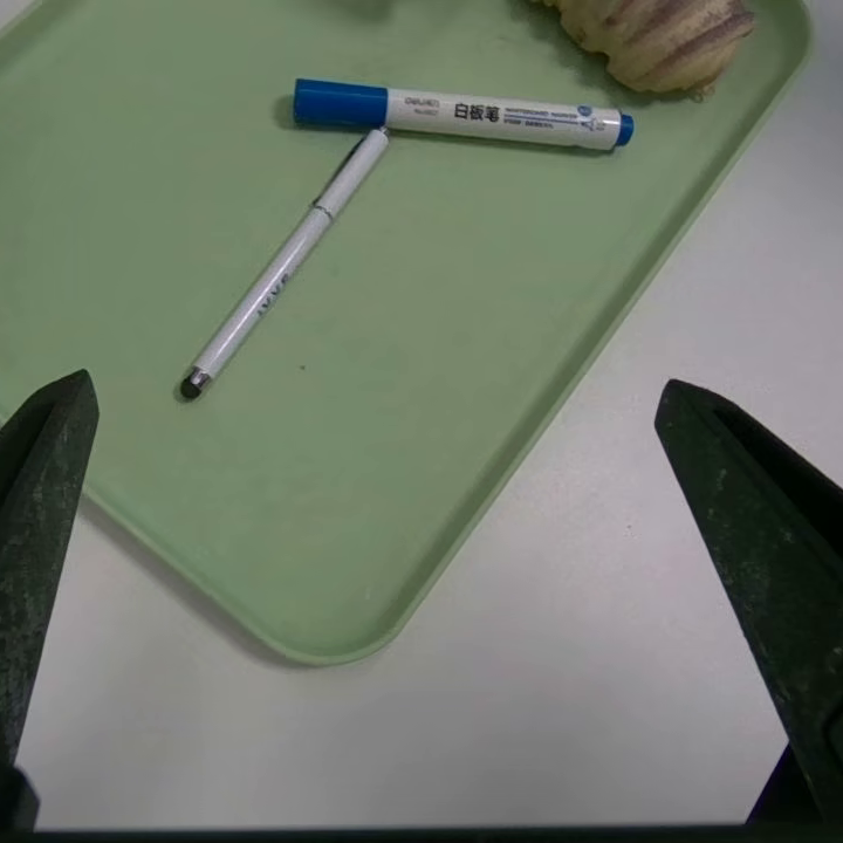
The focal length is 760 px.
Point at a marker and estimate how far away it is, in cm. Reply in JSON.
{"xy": [330, 103], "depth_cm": 30.5}
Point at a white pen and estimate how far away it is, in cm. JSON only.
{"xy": [362, 159], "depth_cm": 30.7}
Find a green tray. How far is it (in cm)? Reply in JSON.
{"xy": [49, 230], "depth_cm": 29.3}
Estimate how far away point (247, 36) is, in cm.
32.4
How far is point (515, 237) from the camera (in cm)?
31.1
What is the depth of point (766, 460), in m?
0.099
